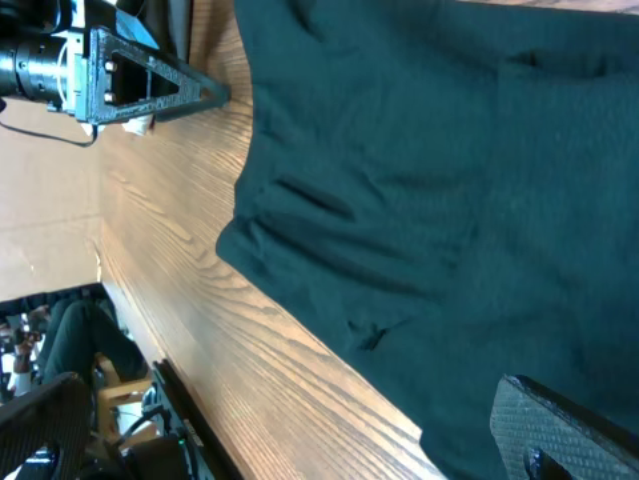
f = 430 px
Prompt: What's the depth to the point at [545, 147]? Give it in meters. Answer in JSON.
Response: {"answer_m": 0.175}

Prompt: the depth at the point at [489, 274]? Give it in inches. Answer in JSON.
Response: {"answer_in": 7.7}

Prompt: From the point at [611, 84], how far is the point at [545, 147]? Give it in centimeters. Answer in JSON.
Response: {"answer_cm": 2.9}

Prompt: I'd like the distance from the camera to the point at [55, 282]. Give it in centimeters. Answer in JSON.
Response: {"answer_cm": 85.8}

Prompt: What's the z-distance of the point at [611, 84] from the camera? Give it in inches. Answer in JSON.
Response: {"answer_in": 6.2}

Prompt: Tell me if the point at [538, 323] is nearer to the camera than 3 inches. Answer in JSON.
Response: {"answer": false}

